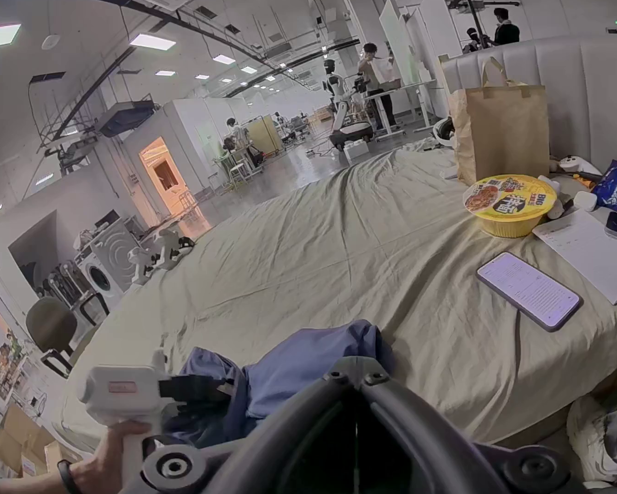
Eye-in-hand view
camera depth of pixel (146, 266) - 4.2 feet
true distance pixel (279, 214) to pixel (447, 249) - 2.3 feet
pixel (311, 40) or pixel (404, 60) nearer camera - pixel (404, 60)
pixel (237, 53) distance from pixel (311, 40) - 7.2 feet
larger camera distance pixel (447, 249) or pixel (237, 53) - pixel (237, 53)
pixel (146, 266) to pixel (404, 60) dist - 14.4 feet
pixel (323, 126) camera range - 21.8 feet
